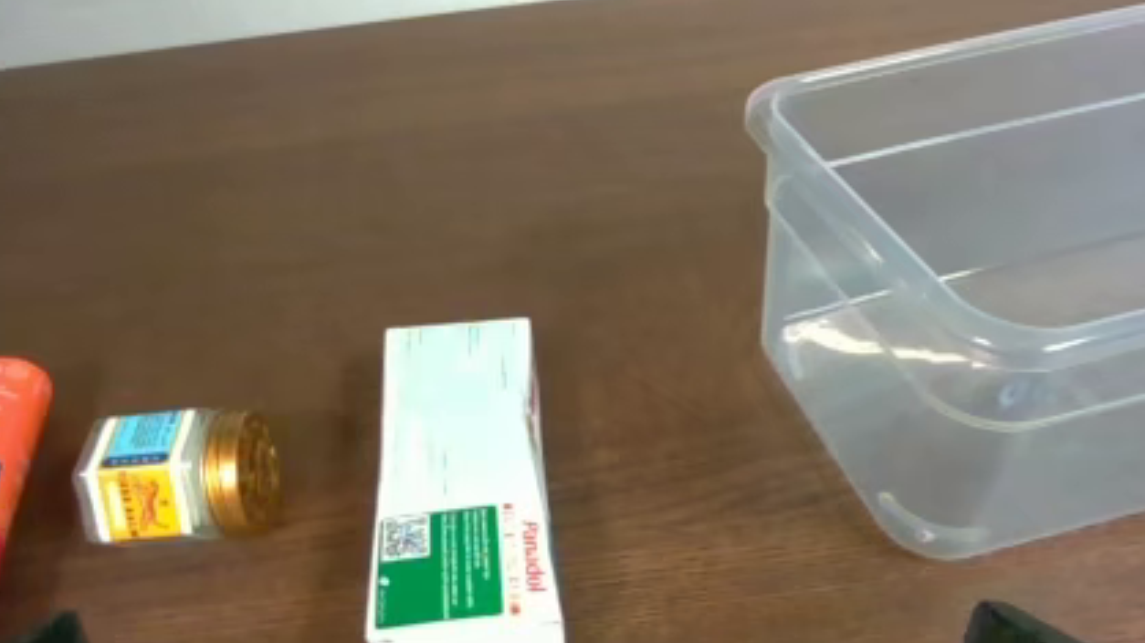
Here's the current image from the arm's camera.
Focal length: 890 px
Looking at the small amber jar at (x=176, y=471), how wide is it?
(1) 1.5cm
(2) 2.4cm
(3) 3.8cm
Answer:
3
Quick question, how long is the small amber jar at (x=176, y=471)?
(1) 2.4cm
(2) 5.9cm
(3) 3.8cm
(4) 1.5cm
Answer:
2
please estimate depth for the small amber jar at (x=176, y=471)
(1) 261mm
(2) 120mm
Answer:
1
